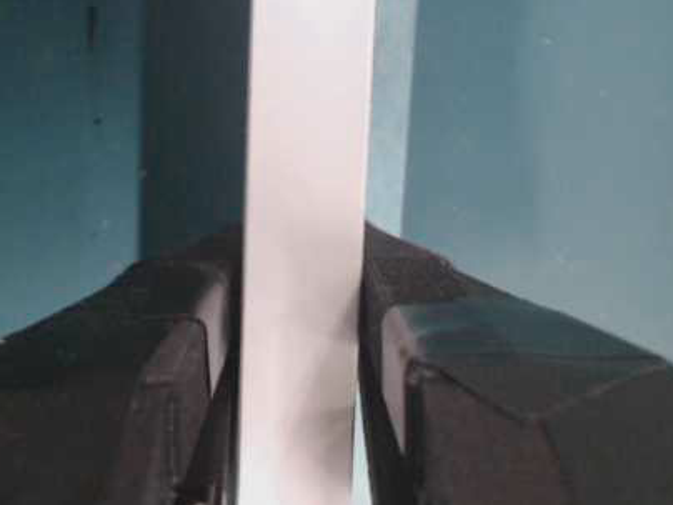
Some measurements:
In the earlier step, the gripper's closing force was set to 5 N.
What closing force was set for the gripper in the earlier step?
The closing force was set to 5 N.

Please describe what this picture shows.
A close-up view shows two dark gripper fingers on either side of a long, pale, straight-edged strip against a blue-green background.

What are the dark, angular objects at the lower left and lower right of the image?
Gripper fingers

Give me the range from the camera to the point at pixel (312, 140).
Approx. 4.9 inches

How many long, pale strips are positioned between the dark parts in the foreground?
There is one long, pale strip between the dark parts.

I'd like to know the distance between the spot at (100, 150) and the point at pixel (312, 140).
Approx. 2.4 inches

Give the 3D distance separating the spot at (338, 467) and the spot at (89, 124).
Approx. 2.9 inches

